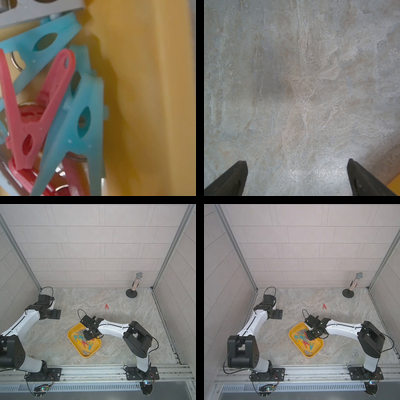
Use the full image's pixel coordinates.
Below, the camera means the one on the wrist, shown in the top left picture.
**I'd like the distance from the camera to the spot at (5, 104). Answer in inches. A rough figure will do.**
It's 4 inches away.

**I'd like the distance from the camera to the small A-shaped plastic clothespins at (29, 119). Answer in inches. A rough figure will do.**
It's 4 inches away.

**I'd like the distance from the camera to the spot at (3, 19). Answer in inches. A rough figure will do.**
It's 4 inches away.

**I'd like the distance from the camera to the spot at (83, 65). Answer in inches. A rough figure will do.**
It's 4 inches away.

